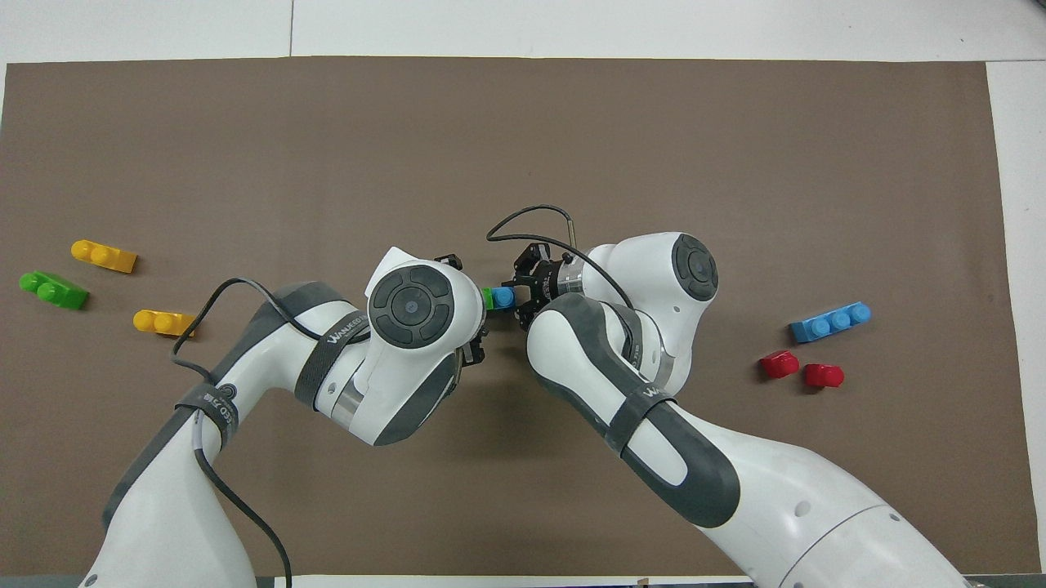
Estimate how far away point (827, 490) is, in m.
0.39
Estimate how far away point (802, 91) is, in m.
0.89
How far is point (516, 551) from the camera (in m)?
0.81
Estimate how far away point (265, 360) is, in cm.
47.3
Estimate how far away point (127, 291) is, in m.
0.85
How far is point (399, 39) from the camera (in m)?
0.91
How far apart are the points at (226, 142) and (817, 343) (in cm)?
96.5
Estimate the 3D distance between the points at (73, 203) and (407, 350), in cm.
77.3
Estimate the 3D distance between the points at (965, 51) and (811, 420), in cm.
65.2
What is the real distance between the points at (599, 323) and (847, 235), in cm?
57.9
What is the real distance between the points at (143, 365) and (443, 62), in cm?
65.5
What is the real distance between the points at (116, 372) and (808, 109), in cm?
114.3
